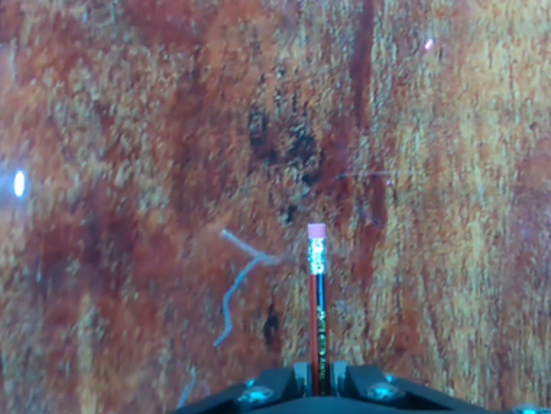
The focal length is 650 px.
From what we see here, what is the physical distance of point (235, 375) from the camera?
0.319 metres

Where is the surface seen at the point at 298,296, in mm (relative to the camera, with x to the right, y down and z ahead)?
(11, 43, 315)

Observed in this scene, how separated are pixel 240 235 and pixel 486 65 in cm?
14.3

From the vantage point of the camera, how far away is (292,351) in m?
0.316

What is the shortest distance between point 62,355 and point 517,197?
231mm

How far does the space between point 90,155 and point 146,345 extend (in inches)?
3.75

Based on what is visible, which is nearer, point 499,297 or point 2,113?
point 499,297

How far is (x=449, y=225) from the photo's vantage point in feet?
1.008

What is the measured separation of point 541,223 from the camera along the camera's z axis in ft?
0.992

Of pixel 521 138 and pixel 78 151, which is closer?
pixel 521 138

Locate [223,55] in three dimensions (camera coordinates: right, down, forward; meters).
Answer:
(-0.025, -0.072, 0.315)

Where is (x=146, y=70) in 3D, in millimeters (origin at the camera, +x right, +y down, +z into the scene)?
(-61, -65, 319)

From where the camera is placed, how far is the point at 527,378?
1.000 ft

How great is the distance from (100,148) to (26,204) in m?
0.045

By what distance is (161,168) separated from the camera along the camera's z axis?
1.048 ft

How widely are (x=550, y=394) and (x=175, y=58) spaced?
0.240m

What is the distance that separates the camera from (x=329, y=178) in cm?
31.2

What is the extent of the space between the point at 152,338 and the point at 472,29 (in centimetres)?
21.2

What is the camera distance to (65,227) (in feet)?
1.071

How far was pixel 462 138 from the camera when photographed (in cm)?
30.6
